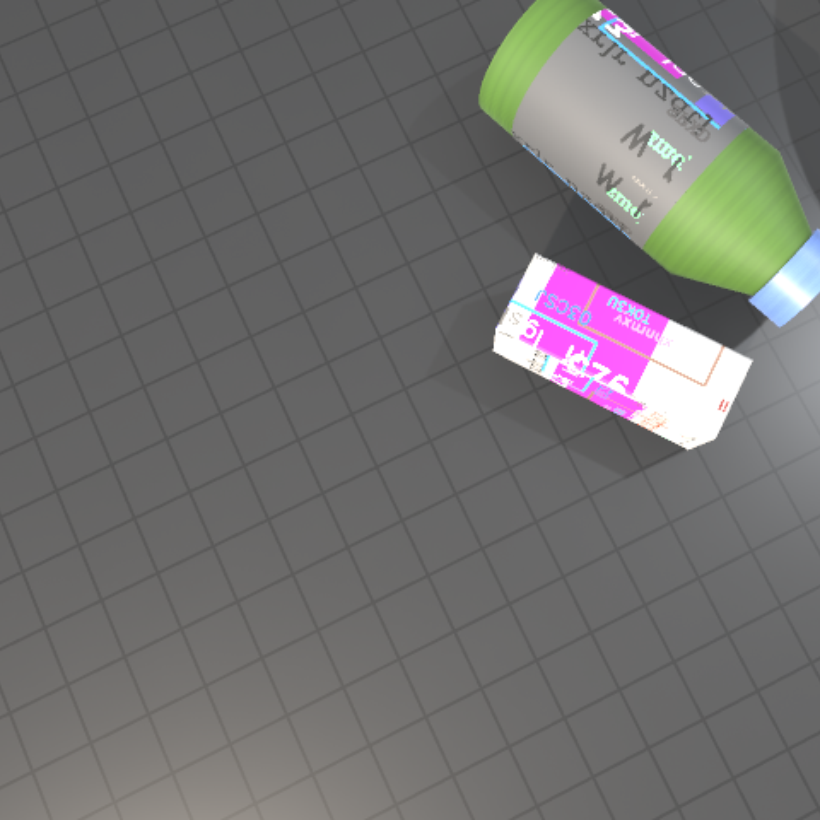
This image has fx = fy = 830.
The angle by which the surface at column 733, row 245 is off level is 47 deg.
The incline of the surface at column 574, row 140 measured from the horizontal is 56 deg.
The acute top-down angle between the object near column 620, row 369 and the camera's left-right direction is 28 deg.
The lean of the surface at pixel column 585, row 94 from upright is 64 deg.
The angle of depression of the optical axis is 80 deg.
